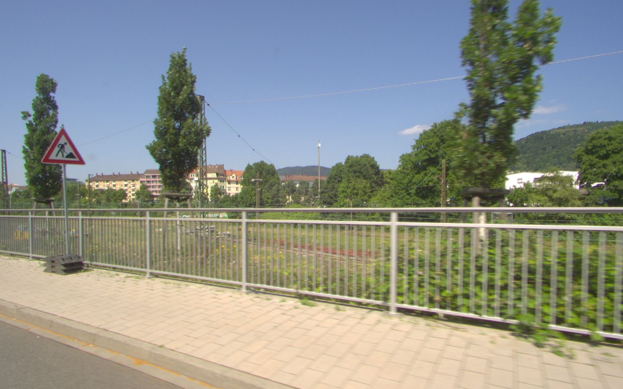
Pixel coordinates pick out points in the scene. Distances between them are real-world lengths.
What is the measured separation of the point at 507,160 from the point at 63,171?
47.2 feet

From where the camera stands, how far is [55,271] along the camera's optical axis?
7.37 m

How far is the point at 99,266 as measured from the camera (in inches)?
333

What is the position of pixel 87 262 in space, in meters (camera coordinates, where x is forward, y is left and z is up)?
(7.89, 5.10, -1.49)

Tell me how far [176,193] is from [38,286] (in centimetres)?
344

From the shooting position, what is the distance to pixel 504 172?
5.28m

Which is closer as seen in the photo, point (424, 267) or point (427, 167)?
point (424, 267)

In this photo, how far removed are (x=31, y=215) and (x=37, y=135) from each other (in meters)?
4.33

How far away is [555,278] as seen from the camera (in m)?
4.31

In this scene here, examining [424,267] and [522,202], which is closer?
[424,267]

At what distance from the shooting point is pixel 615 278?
3.73 metres

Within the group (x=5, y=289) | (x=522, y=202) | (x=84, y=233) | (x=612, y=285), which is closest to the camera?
(x=612, y=285)

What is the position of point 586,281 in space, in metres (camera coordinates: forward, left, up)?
(4.14, -3.25, -0.99)

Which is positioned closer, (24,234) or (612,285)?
(612,285)

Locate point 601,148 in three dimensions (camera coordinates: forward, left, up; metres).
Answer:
(63.30, -51.57, 7.85)

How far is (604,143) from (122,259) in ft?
259

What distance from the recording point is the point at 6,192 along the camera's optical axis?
175 ft

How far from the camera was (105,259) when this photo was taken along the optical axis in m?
7.97

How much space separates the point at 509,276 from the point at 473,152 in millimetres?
1727

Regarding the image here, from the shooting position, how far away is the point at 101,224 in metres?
7.67

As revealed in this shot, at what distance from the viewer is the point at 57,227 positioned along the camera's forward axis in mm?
8640

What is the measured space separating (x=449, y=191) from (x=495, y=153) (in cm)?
7905

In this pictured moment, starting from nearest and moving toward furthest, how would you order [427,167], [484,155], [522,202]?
[484,155]
[522,202]
[427,167]
